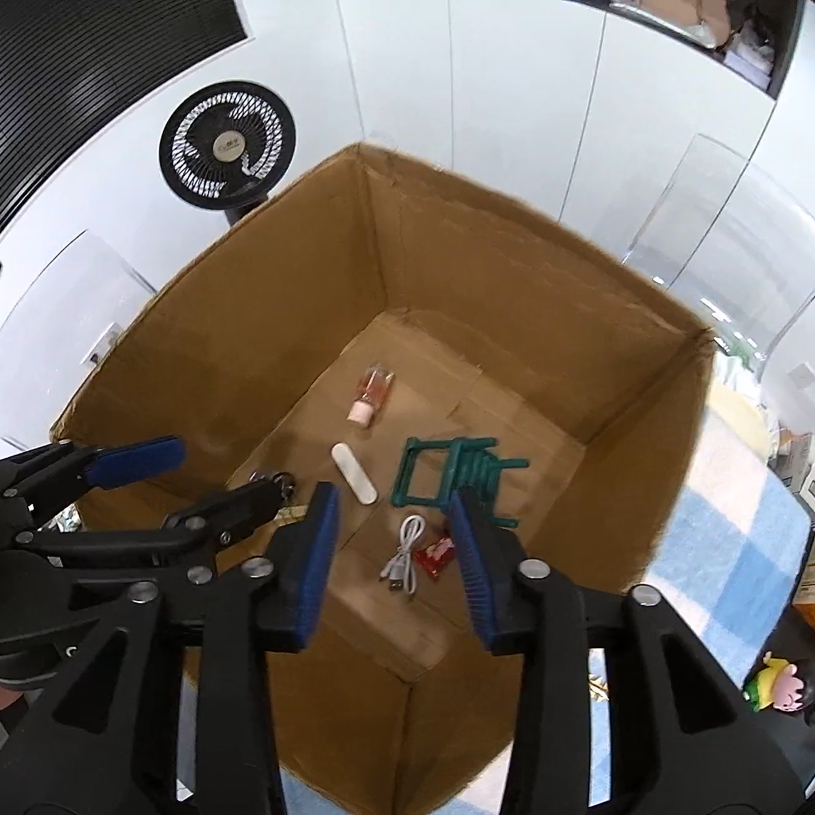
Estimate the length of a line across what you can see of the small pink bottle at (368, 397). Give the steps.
Actual span ~ 6.1 cm
Opposite edges: (356, 423), (384, 367)
Span in the image = sqrt((384 - 356)**2 + (423 - 367)**2) = 63 px
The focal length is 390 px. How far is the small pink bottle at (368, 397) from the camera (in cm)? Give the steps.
Distance from the camera = focal length * actual span / span in the image = 390 * 6.1 / 63 = 37.8 cm
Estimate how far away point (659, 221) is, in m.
0.670
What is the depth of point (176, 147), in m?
0.439
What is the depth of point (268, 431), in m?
0.373
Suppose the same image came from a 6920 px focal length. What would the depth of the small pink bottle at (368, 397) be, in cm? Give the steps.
Distance from the camera = focal length * actual span / span in the image = 6920 * 6.1 / 63 = 670.0 cm
